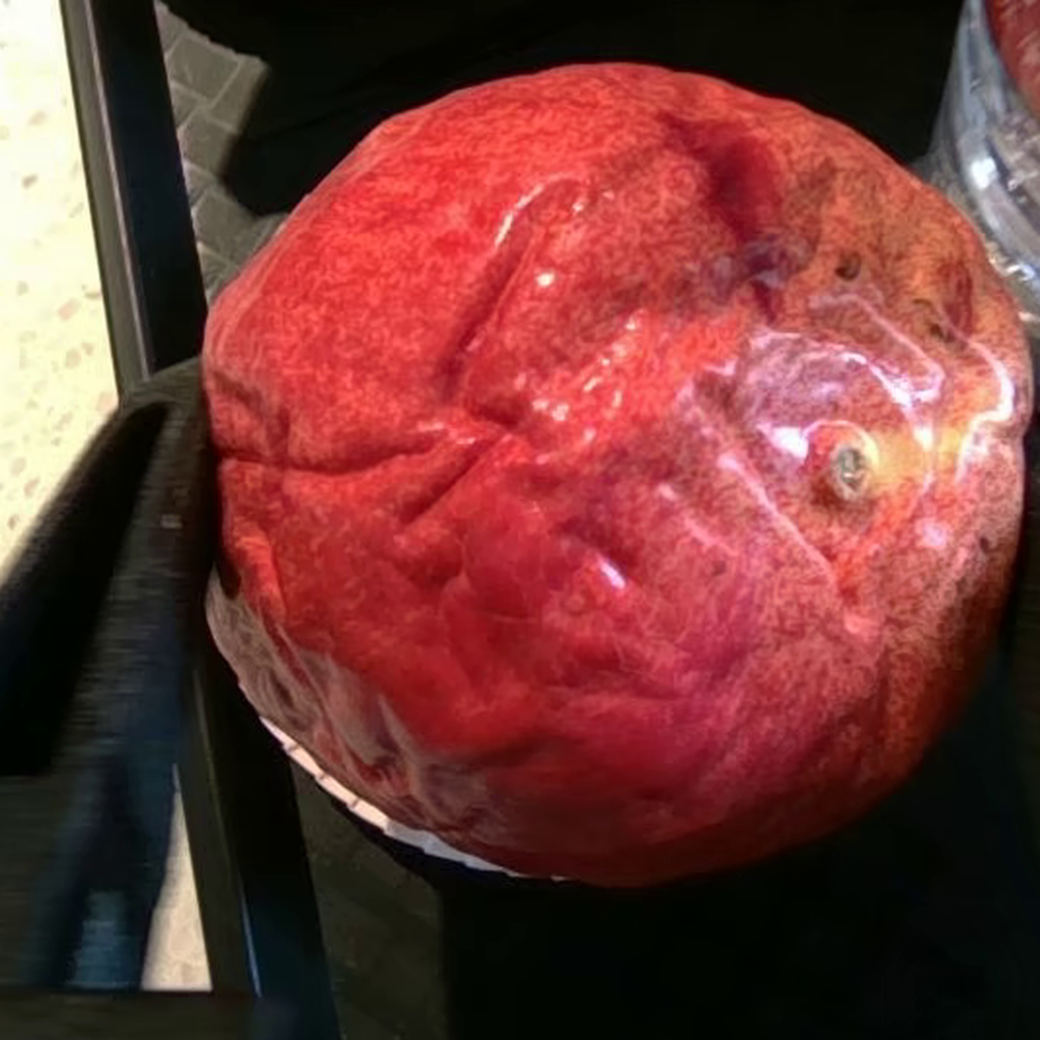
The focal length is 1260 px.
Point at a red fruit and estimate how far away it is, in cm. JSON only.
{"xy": [620, 371], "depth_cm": 8.5}
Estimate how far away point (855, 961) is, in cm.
15.9
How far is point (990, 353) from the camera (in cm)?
9.8
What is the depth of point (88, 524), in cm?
9.4
